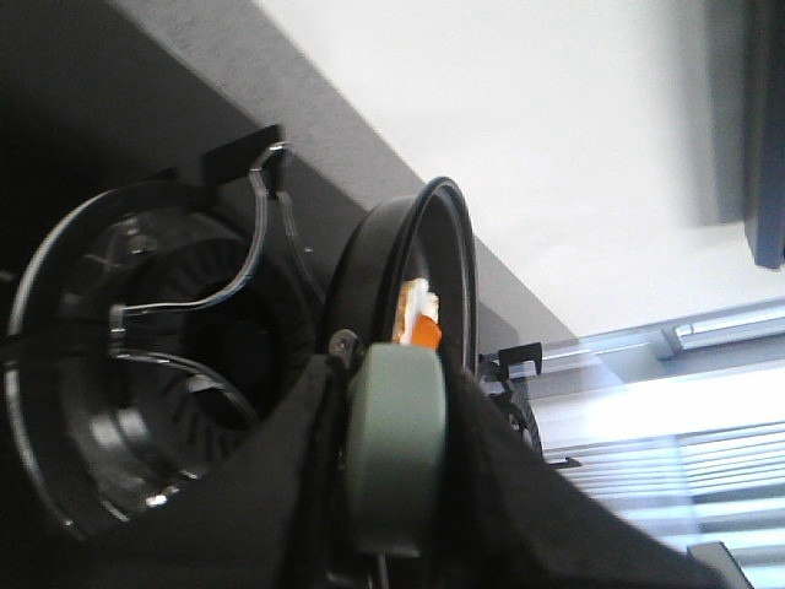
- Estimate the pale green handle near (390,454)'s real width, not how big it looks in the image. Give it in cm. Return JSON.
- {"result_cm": 1.6}
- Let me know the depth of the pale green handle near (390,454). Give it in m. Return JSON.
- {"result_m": 0.096}
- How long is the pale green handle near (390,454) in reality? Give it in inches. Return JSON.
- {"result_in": 1.4}
